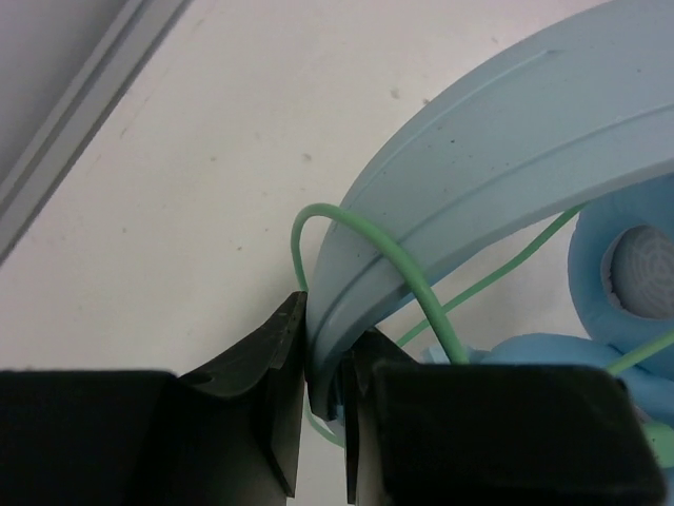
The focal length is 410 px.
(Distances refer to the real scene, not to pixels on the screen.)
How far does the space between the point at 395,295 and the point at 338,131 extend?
0.911 feet

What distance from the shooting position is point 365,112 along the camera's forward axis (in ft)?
1.111

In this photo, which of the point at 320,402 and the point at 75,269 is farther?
the point at 75,269

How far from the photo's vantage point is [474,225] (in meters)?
0.076

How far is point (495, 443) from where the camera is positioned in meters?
0.030

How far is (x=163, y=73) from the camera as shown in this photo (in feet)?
1.160

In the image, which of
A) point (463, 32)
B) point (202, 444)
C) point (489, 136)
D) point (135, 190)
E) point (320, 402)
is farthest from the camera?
point (135, 190)

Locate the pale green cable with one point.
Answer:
(421, 285)

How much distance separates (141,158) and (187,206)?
0.194 feet

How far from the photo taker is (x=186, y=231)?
0.365 metres

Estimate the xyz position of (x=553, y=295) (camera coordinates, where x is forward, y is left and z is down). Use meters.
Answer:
(0.337, -0.184, 0.035)

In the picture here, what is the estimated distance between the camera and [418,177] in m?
0.088

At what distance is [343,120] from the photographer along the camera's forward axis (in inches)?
13.43

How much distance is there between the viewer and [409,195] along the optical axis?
0.290ft

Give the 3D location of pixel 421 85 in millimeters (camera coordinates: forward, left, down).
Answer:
(332, -72, -136)

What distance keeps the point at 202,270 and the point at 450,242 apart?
321 millimetres

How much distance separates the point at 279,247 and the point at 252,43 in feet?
0.564

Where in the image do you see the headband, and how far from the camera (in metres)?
[483, 137], 0.079 metres

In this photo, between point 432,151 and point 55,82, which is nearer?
point 432,151
